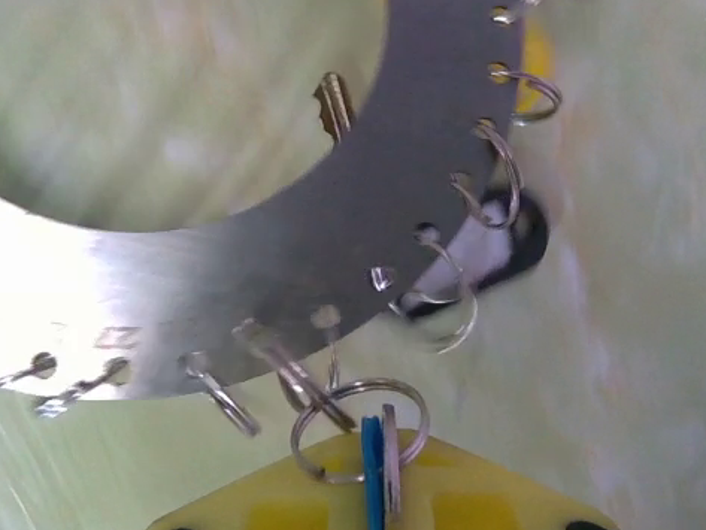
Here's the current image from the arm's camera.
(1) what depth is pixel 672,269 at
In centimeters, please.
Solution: 15.0 cm
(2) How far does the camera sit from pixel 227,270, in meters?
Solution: 0.110 m
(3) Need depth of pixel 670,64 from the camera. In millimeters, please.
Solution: 147 mm
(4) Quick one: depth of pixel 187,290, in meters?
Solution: 0.108 m
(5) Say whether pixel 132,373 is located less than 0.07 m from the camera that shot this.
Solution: No
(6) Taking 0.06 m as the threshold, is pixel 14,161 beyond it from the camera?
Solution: Yes
